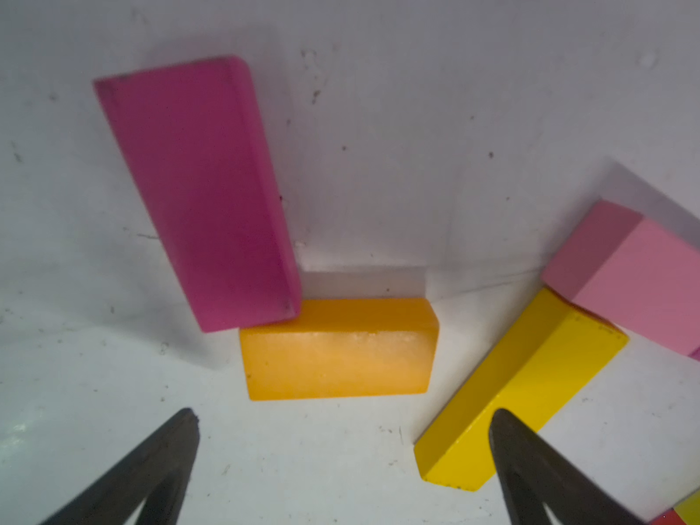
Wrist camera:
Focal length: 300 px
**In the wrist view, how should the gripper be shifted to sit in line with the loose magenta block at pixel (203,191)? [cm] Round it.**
Left: 3cm, then up: 7cm.

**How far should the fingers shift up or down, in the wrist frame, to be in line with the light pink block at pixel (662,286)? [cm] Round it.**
Up: 4cm.

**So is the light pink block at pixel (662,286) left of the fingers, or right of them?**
Right.

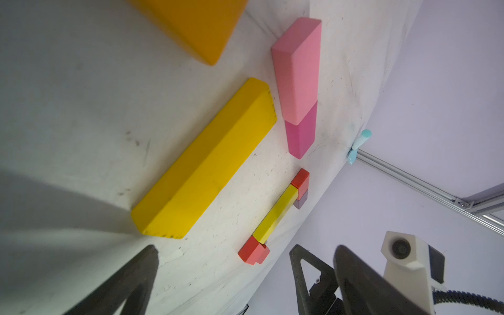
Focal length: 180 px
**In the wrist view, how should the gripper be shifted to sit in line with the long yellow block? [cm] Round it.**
Left: 2cm, then up: 5cm.

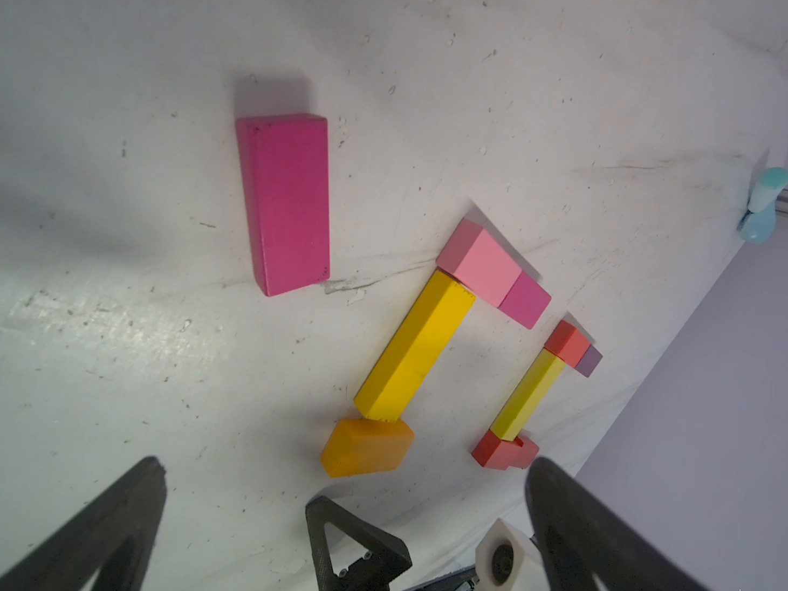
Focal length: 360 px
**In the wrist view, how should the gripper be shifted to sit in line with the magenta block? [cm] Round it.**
Left: 2cm, then up: 5cm.

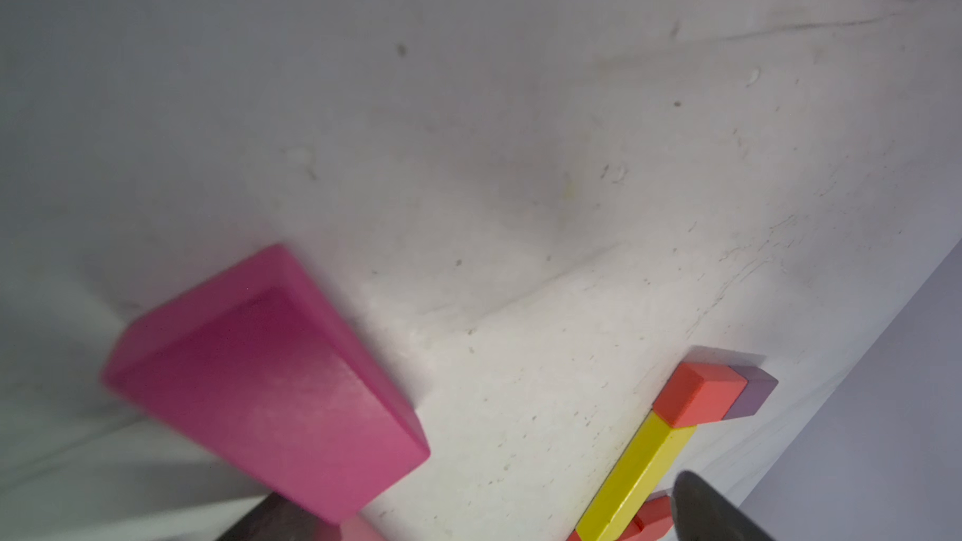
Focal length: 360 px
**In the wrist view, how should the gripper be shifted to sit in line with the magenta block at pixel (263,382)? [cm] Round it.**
Left: 4cm, then up: 5cm.

